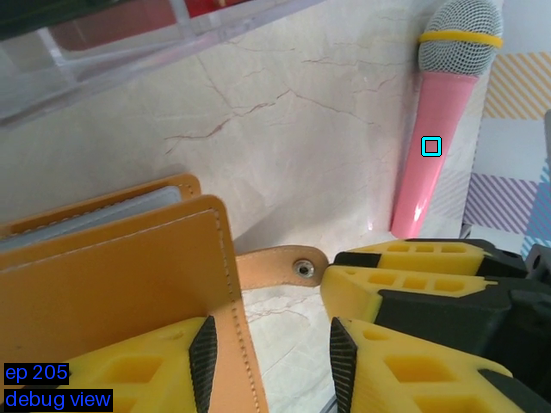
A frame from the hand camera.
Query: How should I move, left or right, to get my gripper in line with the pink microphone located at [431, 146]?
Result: right
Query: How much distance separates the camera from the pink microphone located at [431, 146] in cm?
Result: 25.4cm
